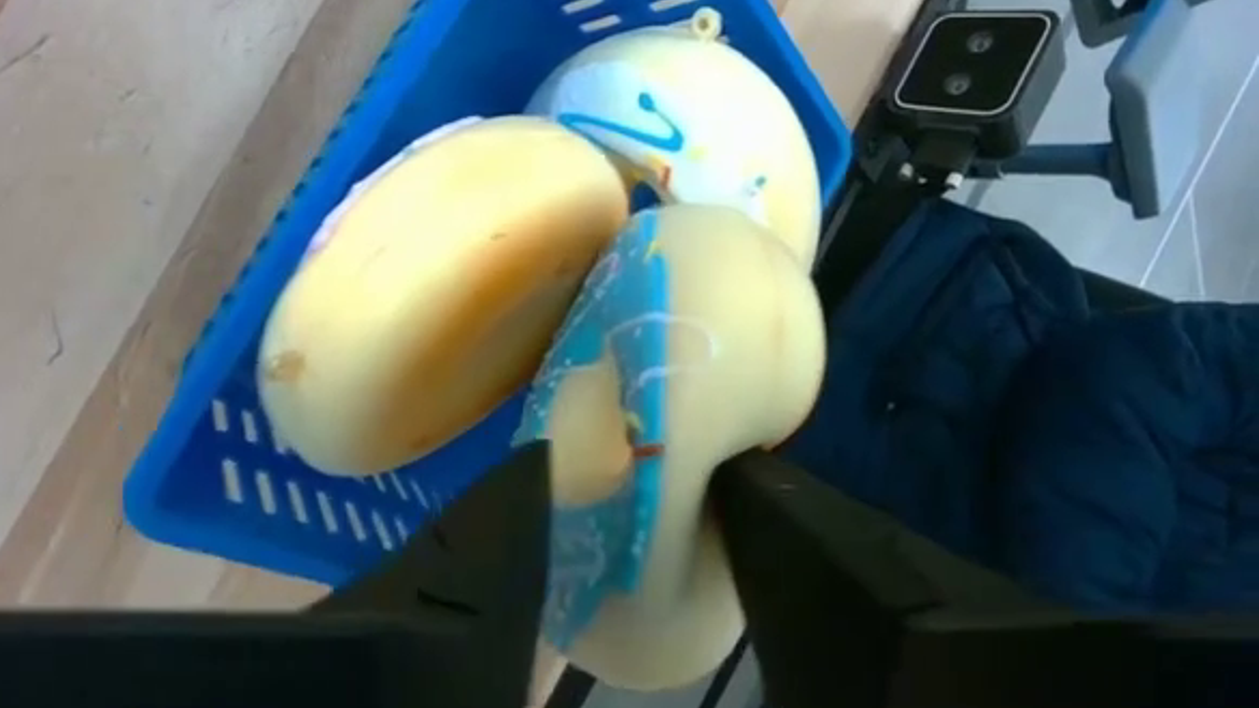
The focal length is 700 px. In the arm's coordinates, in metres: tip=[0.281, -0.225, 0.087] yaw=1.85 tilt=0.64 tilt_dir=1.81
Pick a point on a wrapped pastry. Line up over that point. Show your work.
Wrapped pastry: pixel (689, 414)
Going straight down, the gripper lands at: (395, 307)
Error right in the picture ≈ -0.004 m
Error up in the picture ≈ 0.016 m, ignoring height (the point only appears below the landing spot because of the viewpoint)
Picture right, in the arm's axes = (cos(yaw), sin(yaw)) = (cos(1.85), sin(1.85)) = (-0.276, 0.961)
Picture up, in the arm's axes = (-sin(yaw), cos(yaw)) = (-0.961, -0.276)
Move = error right × picture right + error up × picture up = -0.004 × (-0.276, 0.961) + 0.016 × (-0.961, -0.276) = (-0.014, -0.008) m
Target = tip + move = (0.281, -0.225) + (-0.014, -0.008) = (0.267, -0.233) m
Distance to move = √((-0.014)² + (-0.008)²) = 0.016 m
Lined up before moving (within 0.02 m)? 0.016 < 0.02, so yes
